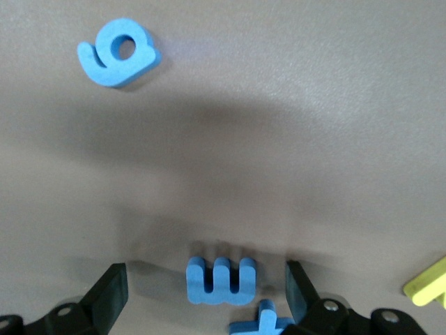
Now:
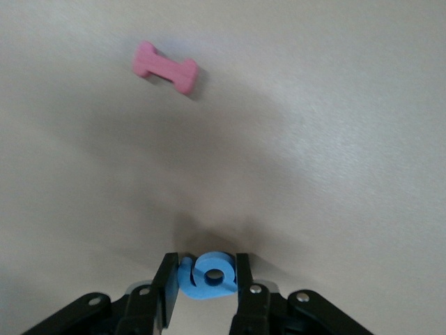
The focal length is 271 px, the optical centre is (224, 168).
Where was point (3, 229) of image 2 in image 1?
out of view
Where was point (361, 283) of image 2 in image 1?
[296, 32]
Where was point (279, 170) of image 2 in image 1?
out of view
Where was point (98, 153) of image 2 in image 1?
out of view
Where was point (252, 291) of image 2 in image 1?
on the gripper
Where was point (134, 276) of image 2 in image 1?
[21, 110]
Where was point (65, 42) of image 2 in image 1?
out of view
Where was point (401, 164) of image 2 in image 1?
out of view
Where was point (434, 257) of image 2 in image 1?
out of view
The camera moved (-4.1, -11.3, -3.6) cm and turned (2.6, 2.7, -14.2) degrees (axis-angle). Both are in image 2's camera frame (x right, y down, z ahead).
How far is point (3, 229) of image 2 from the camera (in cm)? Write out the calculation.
Match in image 1: out of view, so can't triangulate
Depth by eye ≈ 16.3 cm
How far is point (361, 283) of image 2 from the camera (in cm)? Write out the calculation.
Match in image 1: (296, 32)
Lens distortion: small
With the camera's turn undone = (296, 32) rotated by (-2.6, -2.7, 14.2) degrees = (310, 68)
Shift in y = 68 − 283 = -215 px
Pixels from centre = 68 − 168 = -100 px
Depth = (focal length × move down − pixels from centre × move ahead) ÷ shift = (271 × (-11.3) − (-100) × (-3.6)) ÷ (-215) = (-3062.3 − 360) ÷ (-215) = -3422.3 ÷ (-215) = 15.9 cm
